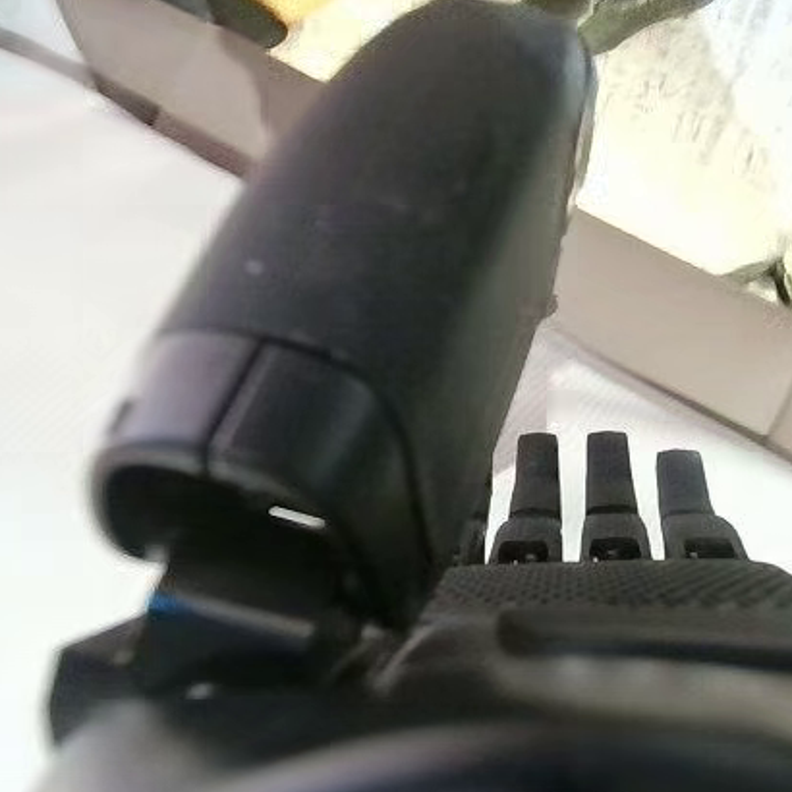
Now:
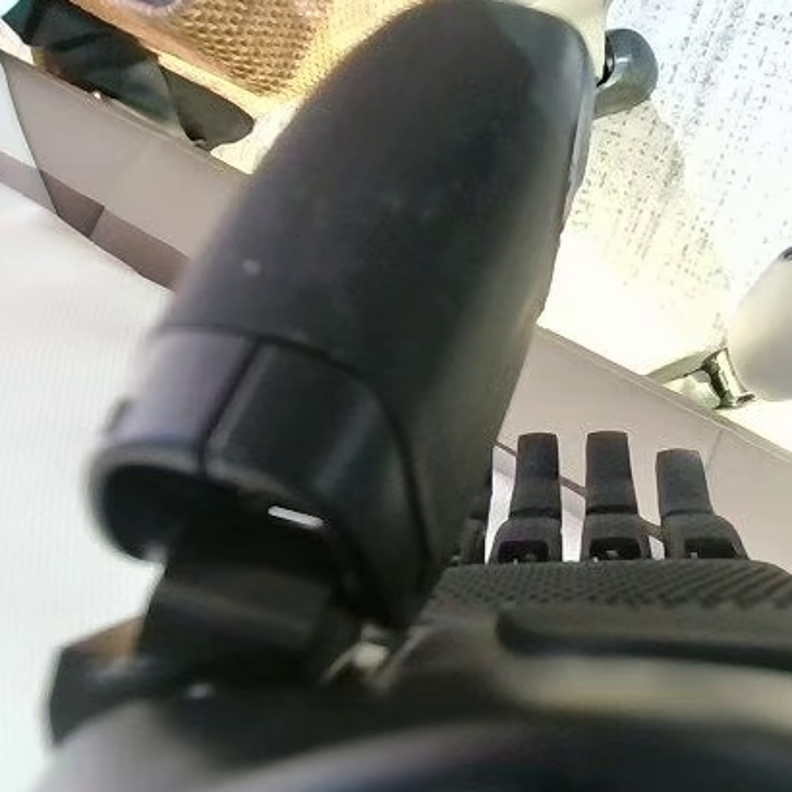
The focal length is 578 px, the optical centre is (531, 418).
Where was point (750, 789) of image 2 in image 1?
on the gripper
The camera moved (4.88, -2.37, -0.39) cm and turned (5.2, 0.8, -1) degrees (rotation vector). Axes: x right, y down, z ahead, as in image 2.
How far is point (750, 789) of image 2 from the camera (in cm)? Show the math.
Match in image 1: it moves with the camera, so can't triangulate
Depth ≈ 4.7 cm
